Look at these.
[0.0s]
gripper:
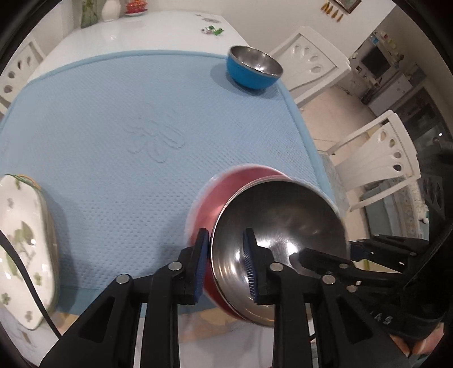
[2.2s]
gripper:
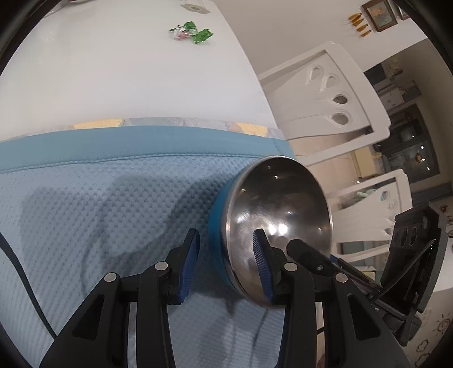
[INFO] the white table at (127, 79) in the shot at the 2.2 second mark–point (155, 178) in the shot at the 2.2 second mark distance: 5.4 inches
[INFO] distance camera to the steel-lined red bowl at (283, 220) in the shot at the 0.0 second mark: 5.8 inches
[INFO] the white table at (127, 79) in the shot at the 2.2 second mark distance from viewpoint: 6.1 inches
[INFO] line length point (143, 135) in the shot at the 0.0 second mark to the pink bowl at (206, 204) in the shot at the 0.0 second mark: 6.2 inches
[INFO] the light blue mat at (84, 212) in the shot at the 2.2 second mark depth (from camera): 4.2 inches
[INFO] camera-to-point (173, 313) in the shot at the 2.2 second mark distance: 4.7 inches
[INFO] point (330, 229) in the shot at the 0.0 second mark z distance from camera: 5.2 inches
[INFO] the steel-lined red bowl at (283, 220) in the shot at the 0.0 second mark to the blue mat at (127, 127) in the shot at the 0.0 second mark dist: 9.3 inches
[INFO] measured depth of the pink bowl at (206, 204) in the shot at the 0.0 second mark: 5.0 inches
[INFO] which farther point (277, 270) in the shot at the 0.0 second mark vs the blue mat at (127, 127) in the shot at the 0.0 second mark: the blue mat at (127, 127) in the shot at the 0.0 second mark
